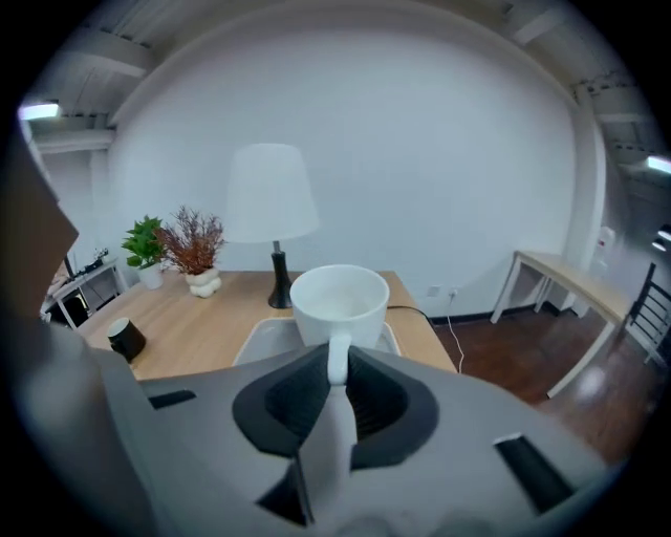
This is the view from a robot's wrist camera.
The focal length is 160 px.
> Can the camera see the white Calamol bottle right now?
no
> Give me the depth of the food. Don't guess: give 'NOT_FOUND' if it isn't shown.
NOT_FOUND
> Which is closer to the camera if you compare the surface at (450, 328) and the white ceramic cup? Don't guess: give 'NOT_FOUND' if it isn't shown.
the white ceramic cup
